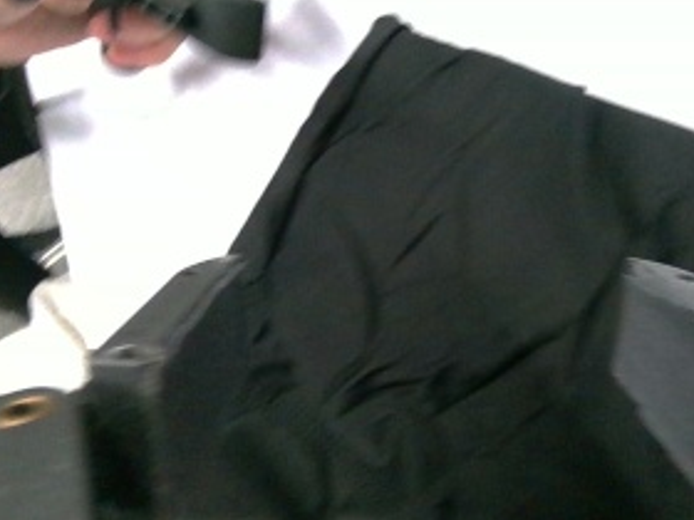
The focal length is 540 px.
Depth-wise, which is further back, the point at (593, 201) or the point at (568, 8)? the point at (568, 8)
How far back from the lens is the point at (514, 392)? 6.0 inches
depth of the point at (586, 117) 7.0 inches
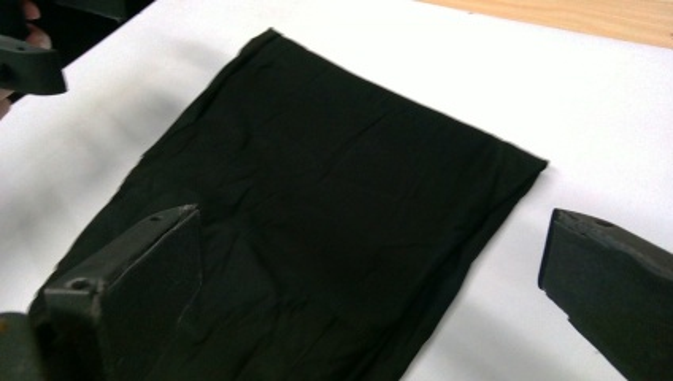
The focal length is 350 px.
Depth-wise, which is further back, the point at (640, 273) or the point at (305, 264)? the point at (305, 264)
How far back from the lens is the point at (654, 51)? 8.2 inches
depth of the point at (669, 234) 6.0 inches
